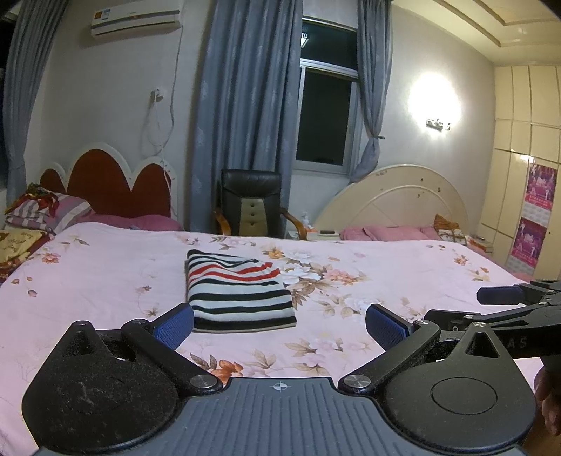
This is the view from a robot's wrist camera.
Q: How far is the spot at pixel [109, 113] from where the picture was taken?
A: roughly 158.2 cm
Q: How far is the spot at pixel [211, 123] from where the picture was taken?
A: roughly 174.4 cm
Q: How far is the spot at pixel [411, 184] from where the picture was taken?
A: roughly 226.4 cm
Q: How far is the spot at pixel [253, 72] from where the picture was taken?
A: roughly 167.9 cm
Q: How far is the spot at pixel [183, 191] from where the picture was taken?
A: roughly 195.1 cm
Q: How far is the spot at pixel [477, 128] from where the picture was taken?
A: roughly 218.1 cm
